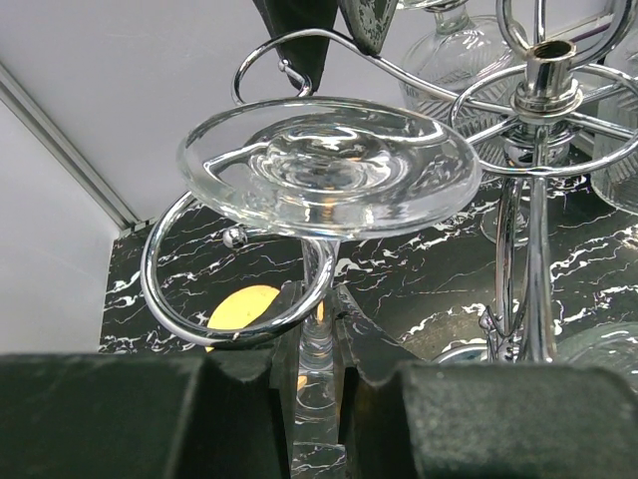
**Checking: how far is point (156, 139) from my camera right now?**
About 66.9 cm.

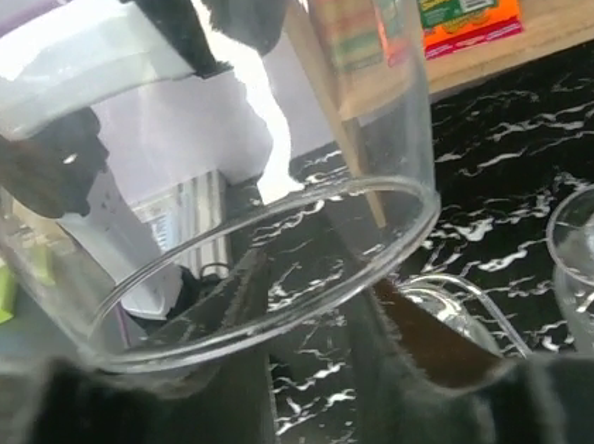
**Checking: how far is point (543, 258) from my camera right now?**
About 61.1 cm.

